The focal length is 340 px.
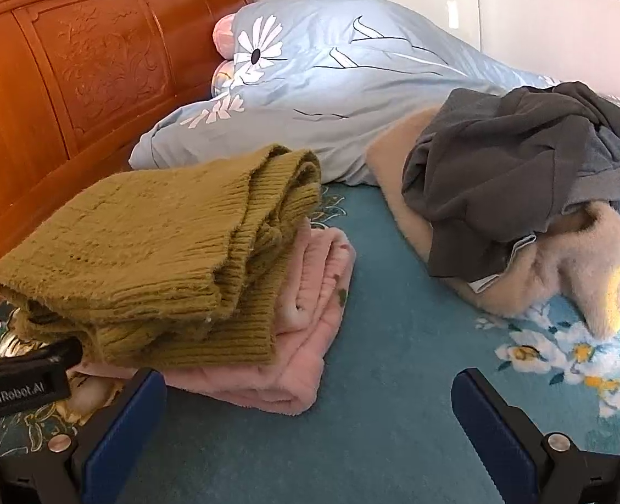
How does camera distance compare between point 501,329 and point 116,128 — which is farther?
point 116,128

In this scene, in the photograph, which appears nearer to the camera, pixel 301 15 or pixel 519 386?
pixel 519 386

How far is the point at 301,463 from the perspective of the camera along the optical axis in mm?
209

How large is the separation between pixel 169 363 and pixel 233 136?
17.75 inches

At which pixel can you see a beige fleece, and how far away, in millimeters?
(583, 275), 220 millimeters

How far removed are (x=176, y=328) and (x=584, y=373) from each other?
334 mm

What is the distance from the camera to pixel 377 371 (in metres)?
0.264

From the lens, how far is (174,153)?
57.7cm

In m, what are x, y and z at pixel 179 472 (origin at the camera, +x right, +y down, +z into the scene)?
(-0.103, 0.171, 0.207)

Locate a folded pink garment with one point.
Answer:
[304, 319]

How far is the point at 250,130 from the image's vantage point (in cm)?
54.8

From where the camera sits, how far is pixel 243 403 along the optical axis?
0.807 ft

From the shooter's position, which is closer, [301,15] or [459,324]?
[459,324]

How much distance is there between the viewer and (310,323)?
245mm

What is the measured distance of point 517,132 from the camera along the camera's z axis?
28.4 cm

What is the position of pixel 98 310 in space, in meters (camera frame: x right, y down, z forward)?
(-0.123, 0.032, 0.165)

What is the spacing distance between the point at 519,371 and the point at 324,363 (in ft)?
0.572

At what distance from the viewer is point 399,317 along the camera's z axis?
0.305m

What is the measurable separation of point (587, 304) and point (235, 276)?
0.297 m
